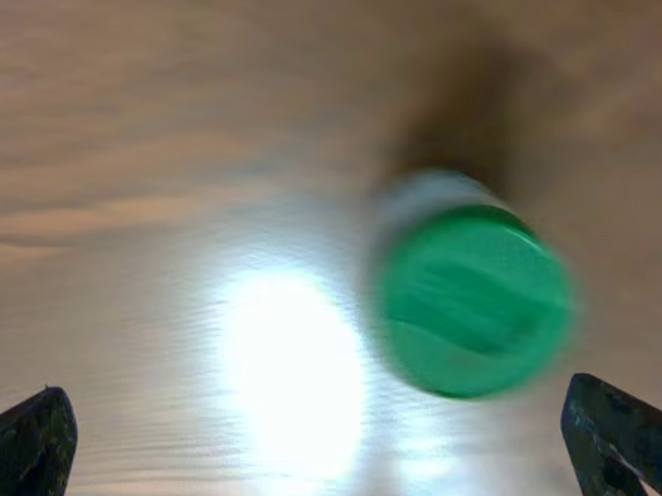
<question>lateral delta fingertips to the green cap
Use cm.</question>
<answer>right: 5.6 cm</answer>
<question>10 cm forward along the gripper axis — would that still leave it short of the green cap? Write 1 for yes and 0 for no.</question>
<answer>0</answer>
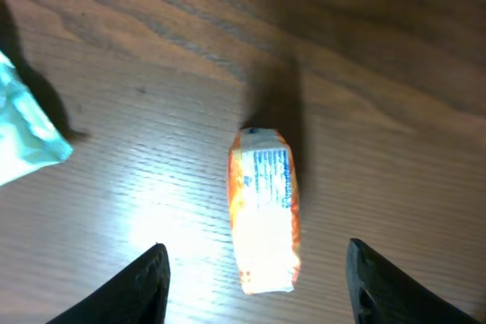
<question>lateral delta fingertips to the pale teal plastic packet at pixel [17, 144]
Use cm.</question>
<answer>left: 12.0 cm</answer>
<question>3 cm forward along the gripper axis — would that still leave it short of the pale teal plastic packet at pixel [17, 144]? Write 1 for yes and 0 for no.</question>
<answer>1</answer>
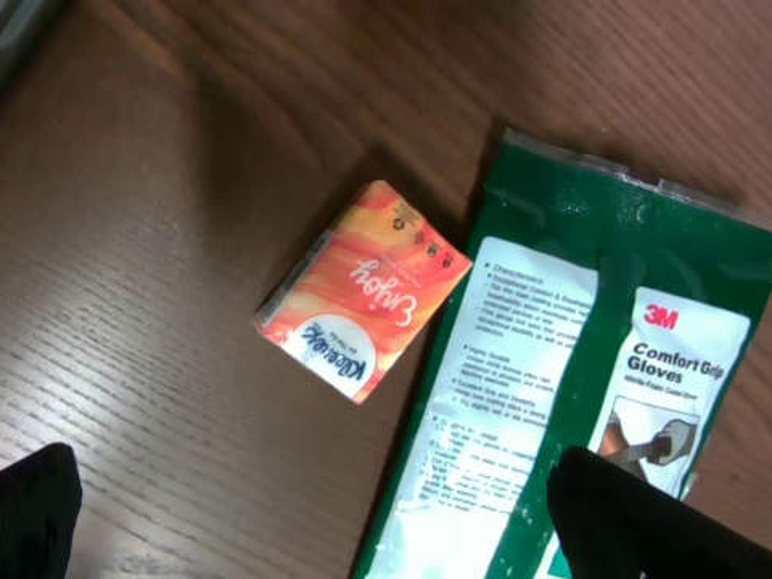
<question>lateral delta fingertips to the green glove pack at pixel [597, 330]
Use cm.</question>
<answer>right: 12.2 cm</answer>
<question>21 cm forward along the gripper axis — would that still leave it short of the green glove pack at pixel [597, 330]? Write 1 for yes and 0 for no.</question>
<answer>0</answer>
